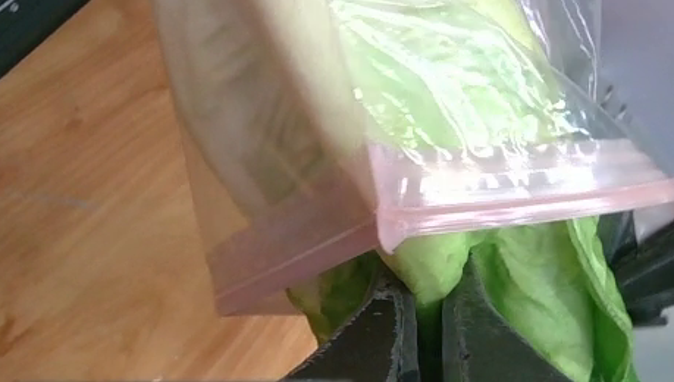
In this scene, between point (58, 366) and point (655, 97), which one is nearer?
point (58, 366)

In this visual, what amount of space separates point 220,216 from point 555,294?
0.07 m

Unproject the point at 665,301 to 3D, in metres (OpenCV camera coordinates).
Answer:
(0.092, 0.031, 0.166)

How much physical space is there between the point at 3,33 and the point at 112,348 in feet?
0.52

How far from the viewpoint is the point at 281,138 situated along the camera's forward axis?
11.3 centimetres

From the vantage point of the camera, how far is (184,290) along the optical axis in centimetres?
36.5

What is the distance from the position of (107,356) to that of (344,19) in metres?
0.27

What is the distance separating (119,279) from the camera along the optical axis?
348 millimetres

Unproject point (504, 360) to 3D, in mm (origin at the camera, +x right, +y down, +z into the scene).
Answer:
(22, 23, 82)

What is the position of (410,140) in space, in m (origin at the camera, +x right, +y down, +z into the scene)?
(0.013, -0.009, 0.108)

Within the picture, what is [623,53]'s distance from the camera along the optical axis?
2.181ft

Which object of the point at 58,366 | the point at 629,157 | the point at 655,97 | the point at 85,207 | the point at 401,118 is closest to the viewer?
the point at 401,118

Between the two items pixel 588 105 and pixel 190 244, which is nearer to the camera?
pixel 588 105

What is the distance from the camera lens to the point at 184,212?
0.38 meters

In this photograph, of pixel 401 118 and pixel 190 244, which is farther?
pixel 190 244

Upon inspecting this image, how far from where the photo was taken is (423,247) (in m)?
0.11

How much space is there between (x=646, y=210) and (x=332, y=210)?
92mm

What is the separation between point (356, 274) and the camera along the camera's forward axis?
4.67 inches

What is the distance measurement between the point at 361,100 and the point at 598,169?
5.3cm

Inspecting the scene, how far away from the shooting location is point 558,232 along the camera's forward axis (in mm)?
131

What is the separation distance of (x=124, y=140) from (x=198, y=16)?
0.868 ft

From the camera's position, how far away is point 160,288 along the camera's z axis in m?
0.36

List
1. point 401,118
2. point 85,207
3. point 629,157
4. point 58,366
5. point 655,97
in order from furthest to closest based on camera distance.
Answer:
1. point 655,97
2. point 85,207
3. point 58,366
4. point 629,157
5. point 401,118
